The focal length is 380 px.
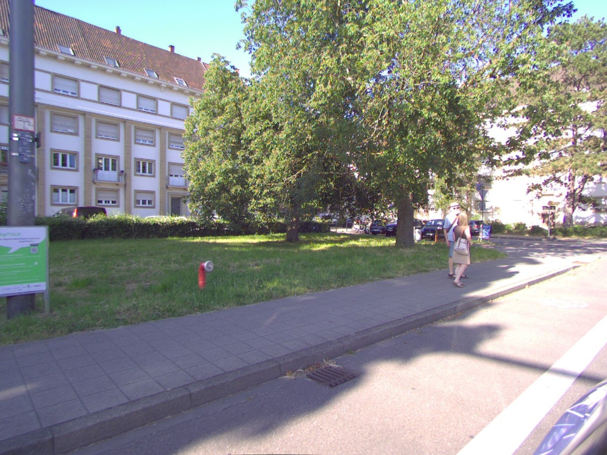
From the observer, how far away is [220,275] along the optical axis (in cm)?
810

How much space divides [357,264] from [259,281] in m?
2.88

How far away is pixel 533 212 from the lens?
48182mm

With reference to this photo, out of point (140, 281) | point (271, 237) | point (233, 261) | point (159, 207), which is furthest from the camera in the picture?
point (159, 207)

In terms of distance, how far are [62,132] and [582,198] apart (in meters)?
49.1

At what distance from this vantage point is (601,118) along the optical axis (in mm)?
30690

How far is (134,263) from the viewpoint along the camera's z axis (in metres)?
9.93

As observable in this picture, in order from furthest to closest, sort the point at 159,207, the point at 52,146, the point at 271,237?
the point at 159,207, the point at 52,146, the point at 271,237

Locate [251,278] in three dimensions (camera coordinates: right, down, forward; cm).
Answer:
(-110, 104, 787)

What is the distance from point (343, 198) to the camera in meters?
26.4

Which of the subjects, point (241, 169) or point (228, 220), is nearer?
point (228, 220)

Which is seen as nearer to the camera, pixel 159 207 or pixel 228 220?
pixel 228 220

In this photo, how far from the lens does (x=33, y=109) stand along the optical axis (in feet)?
16.0

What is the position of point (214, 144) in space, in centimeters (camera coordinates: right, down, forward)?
(-426, -382, 1778)

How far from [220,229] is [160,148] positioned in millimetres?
18280

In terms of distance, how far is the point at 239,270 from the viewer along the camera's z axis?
8942mm

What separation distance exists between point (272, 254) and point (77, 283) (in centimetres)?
612

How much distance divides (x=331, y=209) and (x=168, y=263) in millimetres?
18465

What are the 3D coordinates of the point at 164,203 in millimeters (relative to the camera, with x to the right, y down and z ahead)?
(-14599, -2376, 38641)

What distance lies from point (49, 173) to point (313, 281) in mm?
32825

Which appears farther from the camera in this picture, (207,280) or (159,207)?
(159,207)

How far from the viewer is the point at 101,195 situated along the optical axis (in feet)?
114

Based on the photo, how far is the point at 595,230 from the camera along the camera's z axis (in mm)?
33627
